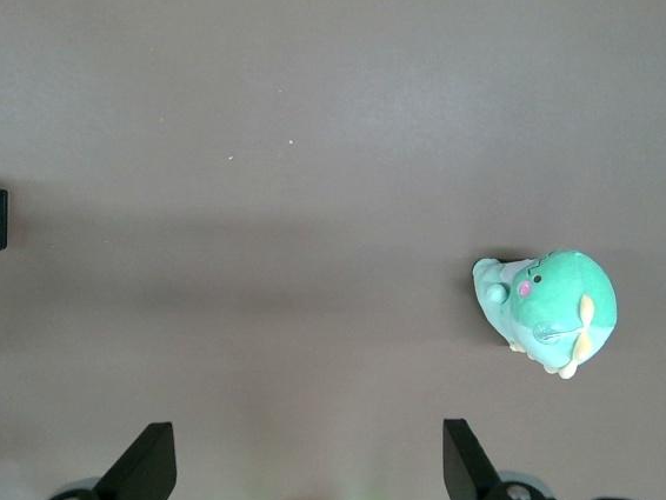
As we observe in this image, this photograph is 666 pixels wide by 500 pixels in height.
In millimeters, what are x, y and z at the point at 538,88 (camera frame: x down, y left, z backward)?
(-200, -255, -564)

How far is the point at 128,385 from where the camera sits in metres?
0.657

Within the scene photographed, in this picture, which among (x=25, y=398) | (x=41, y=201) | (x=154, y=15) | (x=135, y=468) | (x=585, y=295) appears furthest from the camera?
(x=25, y=398)

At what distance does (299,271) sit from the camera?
61.8cm

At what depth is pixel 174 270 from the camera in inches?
24.52

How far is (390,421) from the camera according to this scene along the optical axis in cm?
65.8

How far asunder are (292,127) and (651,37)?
45.0 centimetres

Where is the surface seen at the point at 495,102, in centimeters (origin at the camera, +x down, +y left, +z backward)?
(-18.4, -20.4, -56.9)

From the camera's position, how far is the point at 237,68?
0.570 m

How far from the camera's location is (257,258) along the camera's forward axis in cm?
61.6

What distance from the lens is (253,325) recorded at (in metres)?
0.634

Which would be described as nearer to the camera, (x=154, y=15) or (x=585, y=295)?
(x=585, y=295)

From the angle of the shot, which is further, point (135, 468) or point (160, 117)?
point (160, 117)

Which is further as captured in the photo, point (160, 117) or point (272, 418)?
point (272, 418)

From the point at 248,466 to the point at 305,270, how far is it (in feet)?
1.045

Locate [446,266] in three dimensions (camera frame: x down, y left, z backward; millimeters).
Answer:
(22, -153, -611)

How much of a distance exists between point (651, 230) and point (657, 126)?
0.133 m

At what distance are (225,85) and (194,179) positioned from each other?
0.125 meters

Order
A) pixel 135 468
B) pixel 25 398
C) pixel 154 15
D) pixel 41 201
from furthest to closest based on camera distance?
1. pixel 25 398
2. pixel 41 201
3. pixel 154 15
4. pixel 135 468

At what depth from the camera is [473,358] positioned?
2.084 ft

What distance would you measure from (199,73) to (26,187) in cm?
27.8

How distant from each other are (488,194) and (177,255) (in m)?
0.422

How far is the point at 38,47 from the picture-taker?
0.571 m
